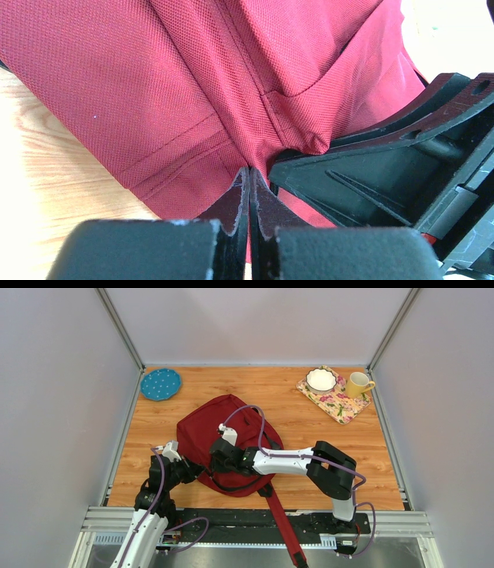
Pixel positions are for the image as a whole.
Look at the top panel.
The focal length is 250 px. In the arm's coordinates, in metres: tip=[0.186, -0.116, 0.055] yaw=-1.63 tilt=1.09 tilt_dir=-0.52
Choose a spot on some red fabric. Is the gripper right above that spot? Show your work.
Red fabric: pixel (231, 125)
Spot straight below the gripper: (205, 166)
Gap right in the image ≈ -0.016 m, ignoring height (the point only appears right of the landing spot because of the viewpoint)
Gap up in the image ≈ 0.025 m
Image right, in the arm's axes = (cos(yaw), sin(yaw)) = (cos(-1.63), sin(-1.63)) = (-0.059, -0.998)
Image up, in the arm's axes = (-sin(yaw), cos(yaw)) = (0.998, -0.059)
Move = gap right · image right + gap up · image up = -0.016 · (-0.059, -0.998) + 0.025 · (0.998, -0.059) = (0.026, 0.014) m
Goal = tip + move = (0.186, -0.116) + (0.026, 0.014) = (0.212, -0.102) m
Length of the move = √(0.026² + 0.014²) = 0.030 m
Lined up (within 0.02 m)? 0.030 ≥ 0.02, so no
